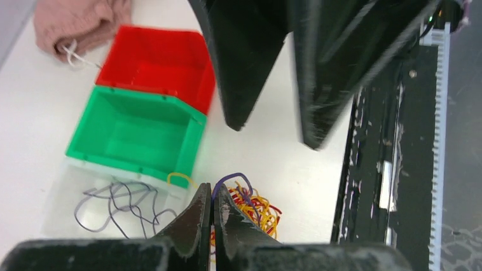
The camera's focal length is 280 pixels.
Would a 0.3 m slot accommodate the green box located at (138,133) widthwise?
Options: Yes | No
Yes
Measure longest side of the green box located at (138,133).
Options: 0.182 m | 0.399 m
0.182 m
